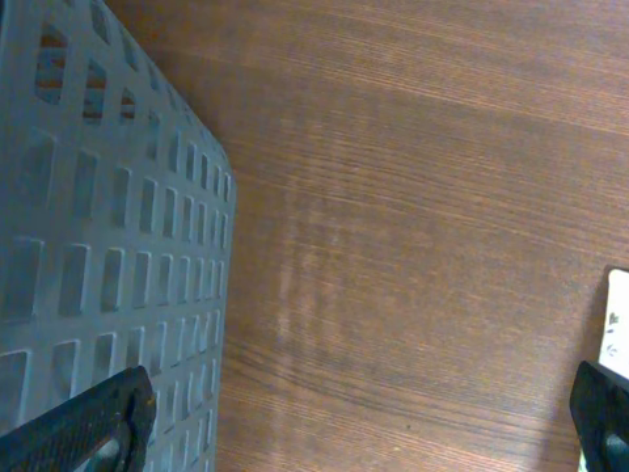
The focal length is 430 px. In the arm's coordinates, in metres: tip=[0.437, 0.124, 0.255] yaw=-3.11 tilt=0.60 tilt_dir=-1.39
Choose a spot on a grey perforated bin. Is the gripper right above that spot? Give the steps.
Grey perforated bin: pixel (92, 293)
Where the gripper would land: (398, 320)
Gap right in the image ≈ -0.114 m
Gap up in the image ≈ 0.021 m
Image right, in the arm's axes = (cos(yaw), sin(yaw)) = (cos(-3.11), sin(-3.11)) = (-1.000, -0.032)
Image up, in the arm's axes = (-sin(yaw), cos(yaw)) = (0.032, -1.000)
Move = gap right × image right + gap up × image up = -0.114 × (-1.000, -0.032) + 0.021 × (0.032, -1.000) = (0.115, -0.017) m
Target = tip + move = (0.437, 0.124) + (0.115, -0.017) = (0.552, 0.107) m
Length of the move = √(0.115² + (-0.017)²) = 0.116 m
Lined up (within 0.02 m)? 0.116 ≥ 0.02, so no
